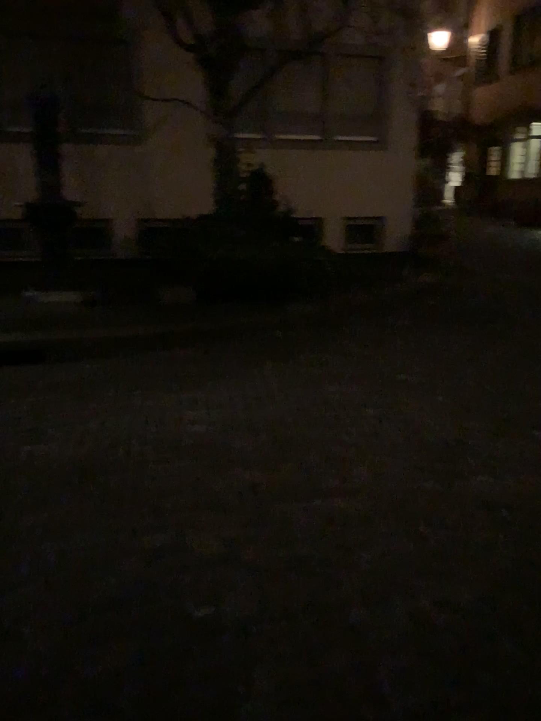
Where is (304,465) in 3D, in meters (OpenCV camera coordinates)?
(0.17, 0.55, 2.95)

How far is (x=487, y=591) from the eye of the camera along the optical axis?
2.04 metres

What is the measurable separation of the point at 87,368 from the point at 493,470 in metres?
2.93

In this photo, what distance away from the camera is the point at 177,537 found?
233 centimetres

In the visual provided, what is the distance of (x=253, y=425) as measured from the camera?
11.2 feet

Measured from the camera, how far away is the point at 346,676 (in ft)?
5.54

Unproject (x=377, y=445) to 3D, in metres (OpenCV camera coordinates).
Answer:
(0.57, 0.49, 3.18)

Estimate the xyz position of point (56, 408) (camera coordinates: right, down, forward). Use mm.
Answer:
(-1300, 341, 3656)

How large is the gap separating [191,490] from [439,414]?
65.2 inches

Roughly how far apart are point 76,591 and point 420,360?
3.28 meters

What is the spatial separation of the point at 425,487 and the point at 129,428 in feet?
5.38

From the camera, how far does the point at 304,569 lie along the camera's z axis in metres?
2.15

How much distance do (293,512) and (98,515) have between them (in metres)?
0.81

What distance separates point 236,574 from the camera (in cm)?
211

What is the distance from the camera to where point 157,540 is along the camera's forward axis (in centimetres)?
231

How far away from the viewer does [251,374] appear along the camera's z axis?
4.32m

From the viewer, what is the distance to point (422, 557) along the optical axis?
222 centimetres
